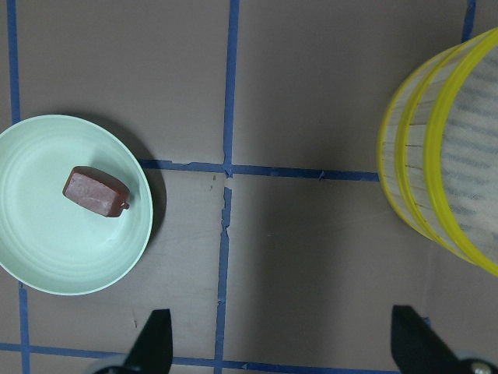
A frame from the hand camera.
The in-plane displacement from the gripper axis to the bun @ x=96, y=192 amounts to 173 millimeters left and 30 millimeters up.
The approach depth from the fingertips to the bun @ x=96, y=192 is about 213 millimeters.
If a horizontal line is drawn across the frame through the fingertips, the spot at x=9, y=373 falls below it.
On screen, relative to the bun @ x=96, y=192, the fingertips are lower.
